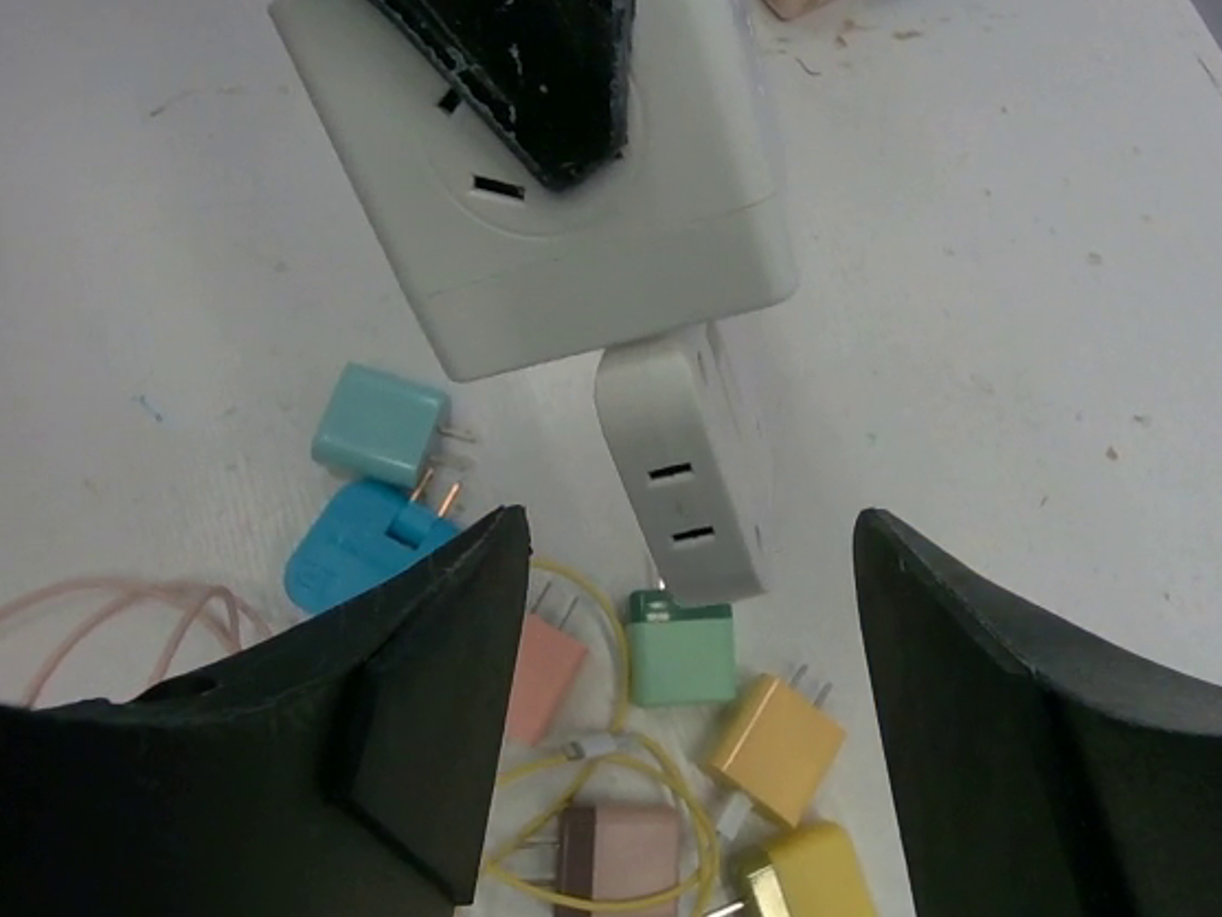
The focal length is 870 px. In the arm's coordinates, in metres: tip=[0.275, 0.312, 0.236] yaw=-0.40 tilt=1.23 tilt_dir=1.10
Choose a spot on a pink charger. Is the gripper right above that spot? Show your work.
Pink charger: at (551, 659)
Going straight down, the gripper lands at: (689, 529)
Gap right in the picture ≈ -0.019 m
Gap up in the picture ≈ -0.006 m
Picture right, in the arm's axes = (cos(yaw), sin(yaw)) = (cos(-0.40), sin(-0.40)) = (0.921, -0.389)
Picture up, in the arm's axes = (-sin(yaw), cos(yaw)) = (0.389, 0.921)
Move = gap right * picture right + gap up * picture up = -0.019 * (0.921, -0.389) + (-0.006) * (0.389, 0.921) = (-0.020, 0.002) m
Target = tip + move = (0.275, 0.312) + (-0.020, 0.002) = (0.255, 0.314) m
Length of the move = sqrt((-0.020)^2 + 0.002^2) = 0.02010 m
Lined up (within 0.02 m)? 0.02010 >= 0.02, so no
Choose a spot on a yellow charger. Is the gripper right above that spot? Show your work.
Yellow charger: at (775, 753)
Going straight down, the gripper lands at: (689, 529)
Gap right in the picture ≈ 0.067 m
Gap up in the picture ≈ -0.040 m
Picture right, in the arm's axes = (cos(yaw), sin(yaw)) = (cos(-0.40), sin(-0.40)) = (0.921, -0.389)
Picture up, in the arm's axes = (-sin(yaw), cos(yaw)) = (0.389, 0.921)
Move = gap right * picture right + gap up * picture up = 0.067 * (0.921, -0.389) + (-0.040) * (0.389, 0.921) = (0.046, -0.063) m
Target = tip + move = (0.275, 0.312) + (0.046, -0.063) = (0.321, 0.249) m
Length of the move = sqrt(0.046^2 + (-0.063)^2) = 0.078 m
Lined up (within 0.02 m)? 0.078 >= 0.02, so no
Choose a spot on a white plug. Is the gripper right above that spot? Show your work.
White plug: at (676, 417)
Going straight down, the gripper lands at: (689, 529)
Gap right in the picture ≈ -0.007 m
Gap up in the picture ≈ 0.010 m
Picture right, in the arm's axes = (cos(yaw), sin(yaw)) = (cos(-0.40), sin(-0.40)) = (0.921, -0.389)
Picture up, in the arm's axes = (-sin(yaw), cos(yaw)) = (0.389, 0.921)
Move = gap right * picture right + gap up * picture up = -0.007 * (0.921, -0.389) + 0.010 * (0.389, 0.921) = (-0.003, 0.012) m
Target = tip + move = (0.275, 0.312) + (-0.003, 0.012) = (0.272, 0.324) m
Length of the move = sqrt((-0.003)^2 + 0.012^2) = 0.012 m
Lined up (within 0.02 m)? 0.012 < 0.02, so yes
